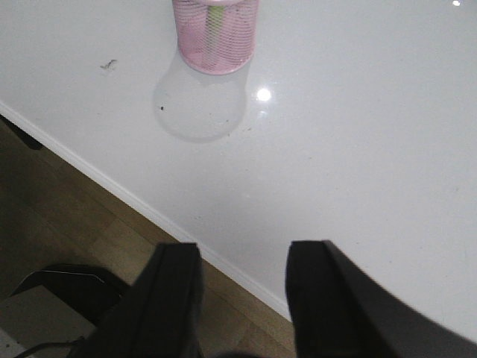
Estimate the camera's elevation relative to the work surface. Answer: About 32.2 cm.
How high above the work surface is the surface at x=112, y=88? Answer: About 0.0 cm.
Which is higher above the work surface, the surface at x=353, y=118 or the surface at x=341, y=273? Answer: The surface at x=341, y=273.
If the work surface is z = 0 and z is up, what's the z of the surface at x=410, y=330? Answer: About 24.6 cm.
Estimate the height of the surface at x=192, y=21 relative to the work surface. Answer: About 6.9 cm.
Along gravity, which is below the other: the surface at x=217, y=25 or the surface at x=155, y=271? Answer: The surface at x=217, y=25.
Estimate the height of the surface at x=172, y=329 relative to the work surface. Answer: About 23.8 cm.
